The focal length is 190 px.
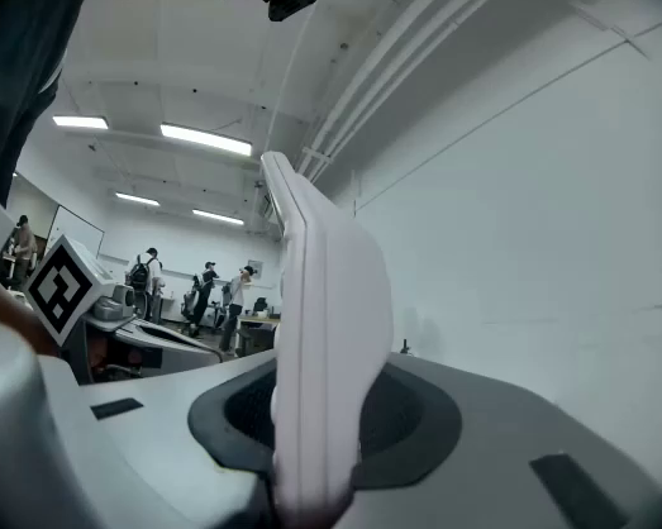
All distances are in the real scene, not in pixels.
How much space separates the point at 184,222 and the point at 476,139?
604.5 cm

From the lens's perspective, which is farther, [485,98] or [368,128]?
[368,128]

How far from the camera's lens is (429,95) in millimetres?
1169

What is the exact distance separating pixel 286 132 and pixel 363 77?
6.279 ft

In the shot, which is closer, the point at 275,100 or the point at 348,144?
the point at 275,100

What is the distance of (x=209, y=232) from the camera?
4.699 metres

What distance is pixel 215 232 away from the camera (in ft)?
15.667

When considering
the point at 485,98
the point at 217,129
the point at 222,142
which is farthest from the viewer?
the point at 217,129

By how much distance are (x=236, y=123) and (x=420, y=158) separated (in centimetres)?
275.5

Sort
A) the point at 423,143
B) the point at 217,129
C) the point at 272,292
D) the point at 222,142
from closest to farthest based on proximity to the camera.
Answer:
the point at 423,143, the point at 222,142, the point at 217,129, the point at 272,292

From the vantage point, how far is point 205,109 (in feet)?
6.568

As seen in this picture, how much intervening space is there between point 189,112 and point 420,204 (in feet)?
11.316

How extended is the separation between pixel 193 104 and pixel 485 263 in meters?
3.775

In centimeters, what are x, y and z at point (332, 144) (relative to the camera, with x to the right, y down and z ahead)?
(0.9, -125.4, 178.8)

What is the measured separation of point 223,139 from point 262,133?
938mm

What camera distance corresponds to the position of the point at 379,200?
66.57 inches

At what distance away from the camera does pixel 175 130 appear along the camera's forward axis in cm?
159.6

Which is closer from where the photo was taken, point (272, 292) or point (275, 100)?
point (275, 100)

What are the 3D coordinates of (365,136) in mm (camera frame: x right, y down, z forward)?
(440, -1653, 2134)

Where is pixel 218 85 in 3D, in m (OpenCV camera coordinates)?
(-1.490, -2.284, 1.662)

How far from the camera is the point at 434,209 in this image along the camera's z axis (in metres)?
1.112

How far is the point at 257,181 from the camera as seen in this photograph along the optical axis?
2742mm

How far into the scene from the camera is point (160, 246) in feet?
13.353
